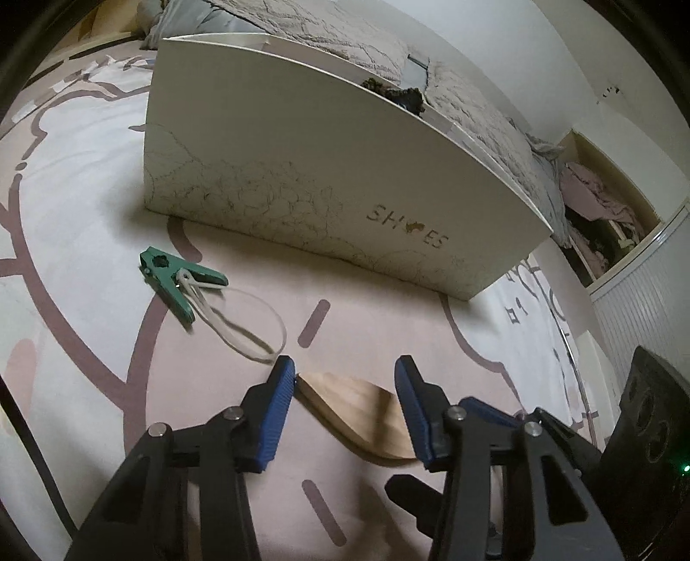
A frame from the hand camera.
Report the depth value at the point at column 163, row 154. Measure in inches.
The depth is 4.2 in.

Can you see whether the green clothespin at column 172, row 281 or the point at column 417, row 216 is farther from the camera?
The point at column 417, row 216, by depth.

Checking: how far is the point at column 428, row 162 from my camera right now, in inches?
That's 5.0 in.

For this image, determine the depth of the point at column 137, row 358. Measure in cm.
Close to 8.8 cm.

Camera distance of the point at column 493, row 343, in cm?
About 22.8 cm from the camera.

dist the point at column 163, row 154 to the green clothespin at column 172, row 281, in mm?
Around 74 mm.

